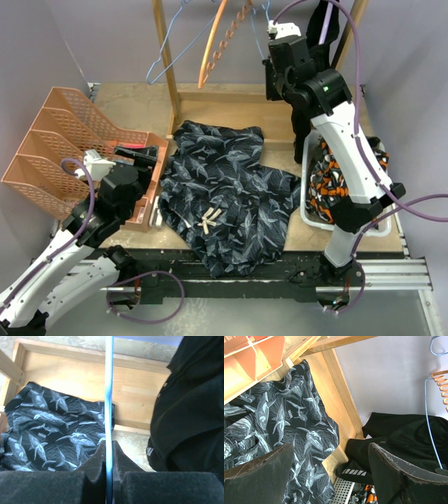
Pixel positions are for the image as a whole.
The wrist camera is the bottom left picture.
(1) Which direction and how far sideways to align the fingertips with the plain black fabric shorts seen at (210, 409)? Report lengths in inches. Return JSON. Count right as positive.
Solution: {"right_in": 3.5}
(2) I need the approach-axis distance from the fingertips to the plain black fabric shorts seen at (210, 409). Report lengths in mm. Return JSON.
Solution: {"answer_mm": 19}
